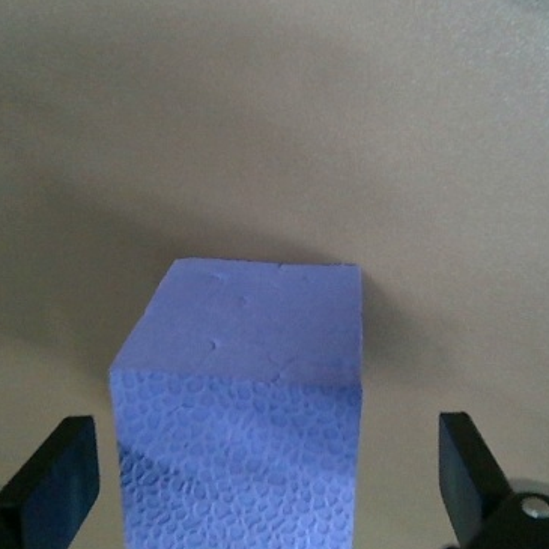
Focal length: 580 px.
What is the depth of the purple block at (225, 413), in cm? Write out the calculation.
Real size ≈ 5.4 cm
Edge pixels: (114, 409), (358, 419)
Size in pixels = √((358 - 114)² + (419 - 409)²) = 244 px
Depth = focal length · real size / size in pixels = 580 · 5.4 / 244 = 12.8 cm
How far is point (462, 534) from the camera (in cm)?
12.6
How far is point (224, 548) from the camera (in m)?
0.140
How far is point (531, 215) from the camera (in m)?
0.175
